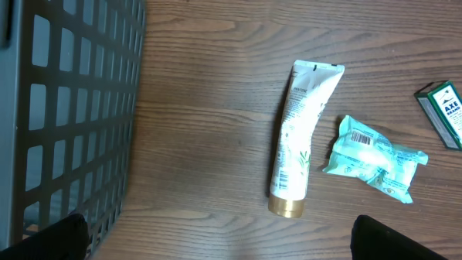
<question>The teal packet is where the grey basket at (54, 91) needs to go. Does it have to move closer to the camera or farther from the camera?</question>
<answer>Farther.</answer>
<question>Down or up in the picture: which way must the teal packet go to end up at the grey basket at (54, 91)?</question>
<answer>Up.</answer>
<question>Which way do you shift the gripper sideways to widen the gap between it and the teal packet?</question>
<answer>Left.</answer>
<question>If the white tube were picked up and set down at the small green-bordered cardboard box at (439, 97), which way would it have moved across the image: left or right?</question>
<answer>Right.</answer>
